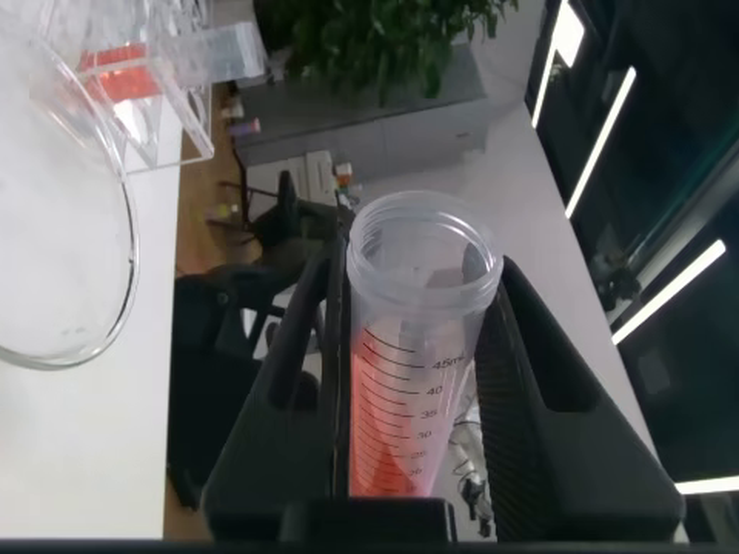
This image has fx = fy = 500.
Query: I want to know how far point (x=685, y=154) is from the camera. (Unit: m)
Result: I'd say 3.74 m.
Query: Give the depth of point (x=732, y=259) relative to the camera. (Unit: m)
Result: Roughly 3.62 m.
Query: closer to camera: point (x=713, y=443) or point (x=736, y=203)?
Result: Point (x=736, y=203) is closer to the camera.
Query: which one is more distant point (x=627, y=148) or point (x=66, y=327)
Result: Point (x=627, y=148) is further.
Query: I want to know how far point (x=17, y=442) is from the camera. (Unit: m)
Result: Maybe 0.22 m.
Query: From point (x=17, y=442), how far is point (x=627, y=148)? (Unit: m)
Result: It comes to 4.98 m.
